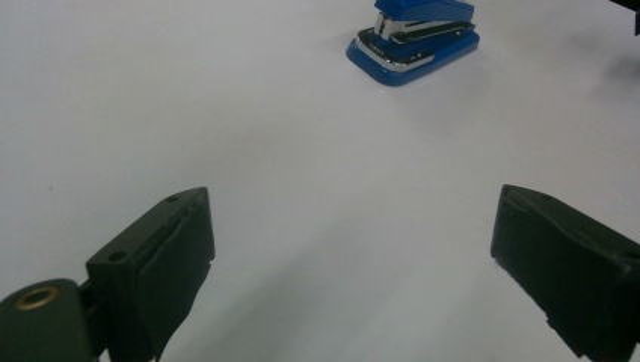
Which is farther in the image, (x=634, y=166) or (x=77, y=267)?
(x=634, y=166)

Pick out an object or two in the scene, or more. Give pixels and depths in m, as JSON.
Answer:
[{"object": "blue stapler", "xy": [414, 36], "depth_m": 0.255}, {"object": "white table", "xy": [227, 113], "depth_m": 0.208}]

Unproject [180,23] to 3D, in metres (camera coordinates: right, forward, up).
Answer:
(-0.112, 0.261, 0.127)

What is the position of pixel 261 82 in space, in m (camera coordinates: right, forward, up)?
(-0.042, 0.233, 0.071)

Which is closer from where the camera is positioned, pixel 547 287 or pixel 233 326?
pixel 547 287

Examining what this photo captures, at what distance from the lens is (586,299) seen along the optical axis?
0.065 meters

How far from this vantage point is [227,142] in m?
0.194

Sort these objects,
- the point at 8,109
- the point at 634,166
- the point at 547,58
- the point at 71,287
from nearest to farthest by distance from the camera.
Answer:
the point at 71,287
the point at 8,109
the point at 634,166
the point at 547,58

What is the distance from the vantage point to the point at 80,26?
0.239 metres

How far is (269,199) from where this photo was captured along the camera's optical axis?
0.572ft

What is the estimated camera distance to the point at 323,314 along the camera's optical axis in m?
0.143

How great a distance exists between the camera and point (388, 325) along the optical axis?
145 millimetres

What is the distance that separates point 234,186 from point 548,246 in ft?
0.467

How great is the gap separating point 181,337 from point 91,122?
0.136m

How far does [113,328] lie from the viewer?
62 millimetres

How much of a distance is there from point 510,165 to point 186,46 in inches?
9.75

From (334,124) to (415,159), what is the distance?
57 millimetres

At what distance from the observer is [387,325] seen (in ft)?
0.474
